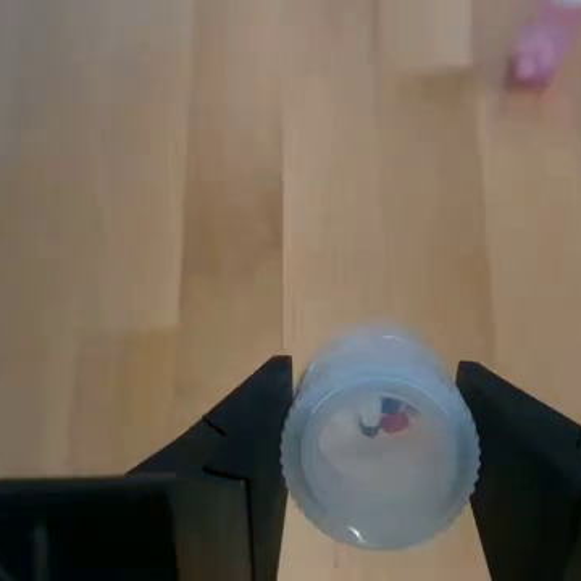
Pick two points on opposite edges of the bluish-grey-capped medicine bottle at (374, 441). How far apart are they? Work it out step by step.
Real span ≈ 3.7 cm
Opposite edges: (321, 350), (430, 537)
Span in the image = √((430 − 321)² + (537 − 350)²) = 216 px
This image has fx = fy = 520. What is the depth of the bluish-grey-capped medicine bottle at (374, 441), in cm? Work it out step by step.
Distance from the camera = focal length × real span / span in the image = 520 × 3.7 / 216 = 8.9 cm
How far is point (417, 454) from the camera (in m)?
0.087
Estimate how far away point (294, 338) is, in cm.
23.3
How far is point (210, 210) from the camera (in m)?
0.247
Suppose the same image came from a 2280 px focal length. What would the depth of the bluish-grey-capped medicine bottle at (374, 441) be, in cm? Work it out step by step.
Distance from the camera = focal length × real span / span in the image = 2280 × 3.7 / 216 = 39.1 cm
